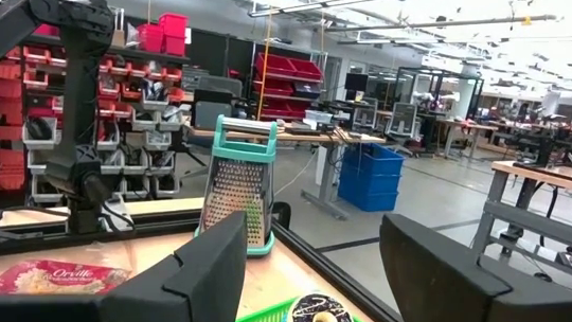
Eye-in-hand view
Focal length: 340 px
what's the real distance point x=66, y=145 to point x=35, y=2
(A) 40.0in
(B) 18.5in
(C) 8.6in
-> C
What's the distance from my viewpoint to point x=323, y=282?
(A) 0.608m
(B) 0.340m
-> A
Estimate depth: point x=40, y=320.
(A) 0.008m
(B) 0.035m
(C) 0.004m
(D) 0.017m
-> B
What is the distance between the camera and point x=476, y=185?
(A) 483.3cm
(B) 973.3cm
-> A
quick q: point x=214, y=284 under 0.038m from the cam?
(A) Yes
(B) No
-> B
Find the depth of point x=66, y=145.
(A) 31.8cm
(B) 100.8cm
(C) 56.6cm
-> C
